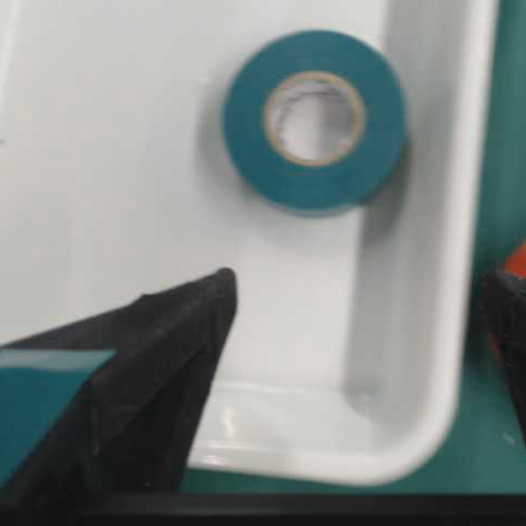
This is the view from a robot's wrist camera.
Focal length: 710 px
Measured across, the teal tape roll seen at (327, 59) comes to 6.9 cm.
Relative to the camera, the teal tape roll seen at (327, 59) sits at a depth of 26.8 cm.
